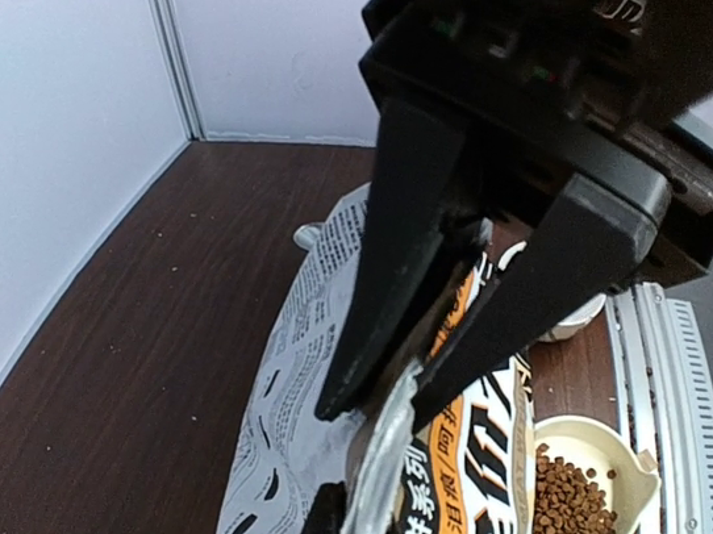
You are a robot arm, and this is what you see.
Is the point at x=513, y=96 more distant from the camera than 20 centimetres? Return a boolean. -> false
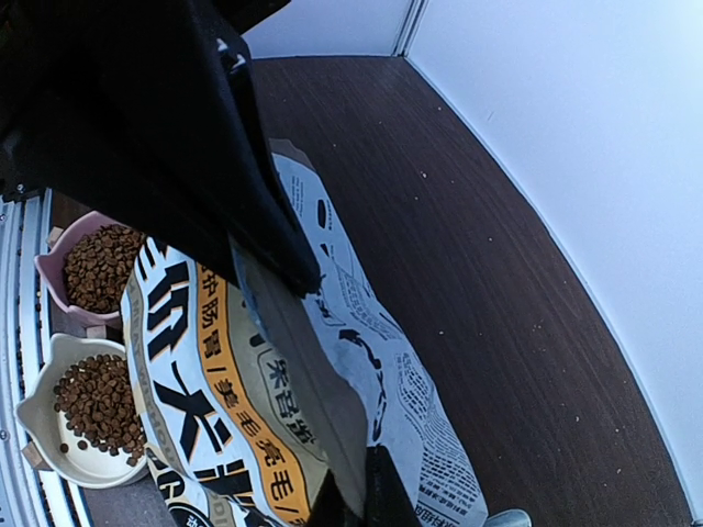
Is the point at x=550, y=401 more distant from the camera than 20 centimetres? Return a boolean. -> true
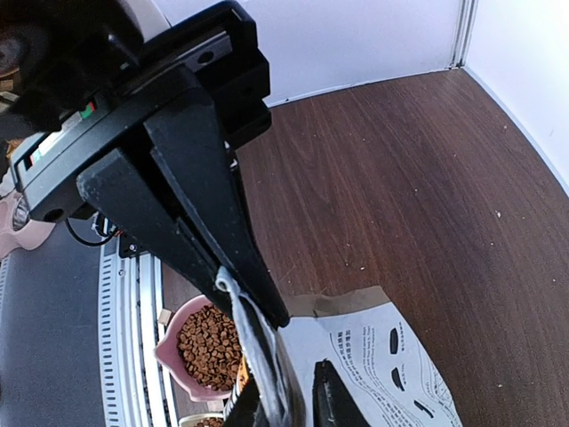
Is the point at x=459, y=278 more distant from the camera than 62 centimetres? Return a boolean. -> false
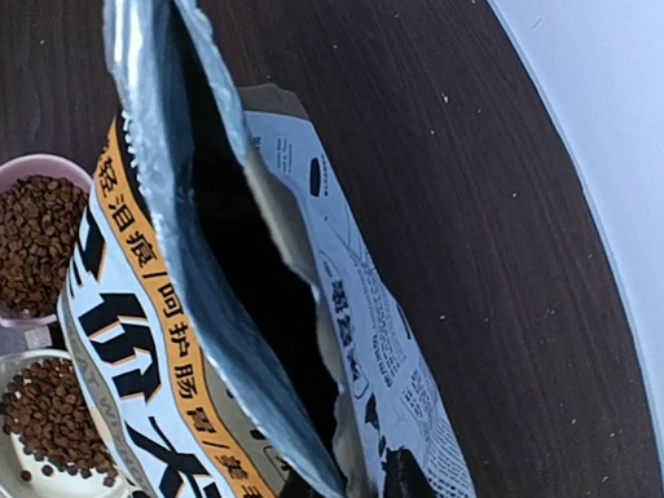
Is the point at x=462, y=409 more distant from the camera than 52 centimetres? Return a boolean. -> false
